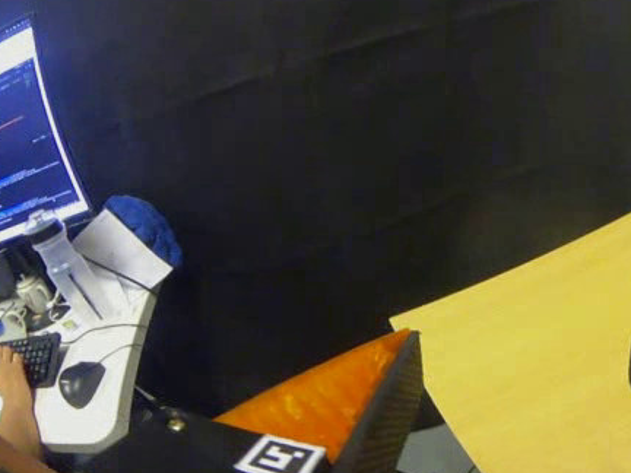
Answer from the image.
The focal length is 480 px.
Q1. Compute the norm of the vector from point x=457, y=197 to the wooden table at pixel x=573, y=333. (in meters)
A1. 0.464

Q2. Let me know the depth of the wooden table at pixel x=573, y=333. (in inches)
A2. 15.9

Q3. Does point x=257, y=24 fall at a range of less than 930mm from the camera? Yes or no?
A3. Yes.

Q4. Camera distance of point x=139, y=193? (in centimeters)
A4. 84.3

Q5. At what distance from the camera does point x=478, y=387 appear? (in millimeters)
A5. 394

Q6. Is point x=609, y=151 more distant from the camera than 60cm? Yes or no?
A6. Yes.

